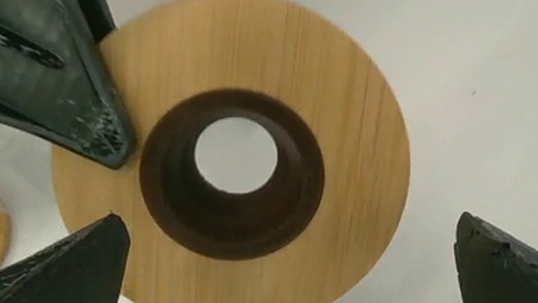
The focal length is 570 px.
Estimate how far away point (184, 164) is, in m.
0.20
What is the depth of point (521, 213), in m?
0.52
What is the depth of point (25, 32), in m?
0.16
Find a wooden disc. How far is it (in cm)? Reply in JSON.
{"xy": [258, 258], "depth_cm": 19.5}
